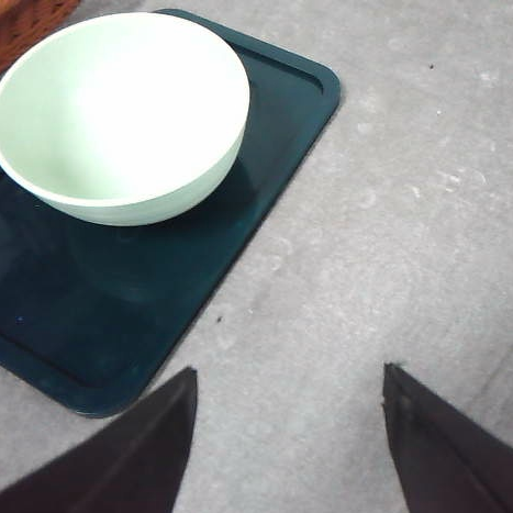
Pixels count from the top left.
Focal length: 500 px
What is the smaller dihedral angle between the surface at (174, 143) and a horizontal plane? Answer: About 16°.
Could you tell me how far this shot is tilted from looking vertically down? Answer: About 28°.
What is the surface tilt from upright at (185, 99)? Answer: About 33°.
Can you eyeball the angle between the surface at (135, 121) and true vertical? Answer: About 63°.
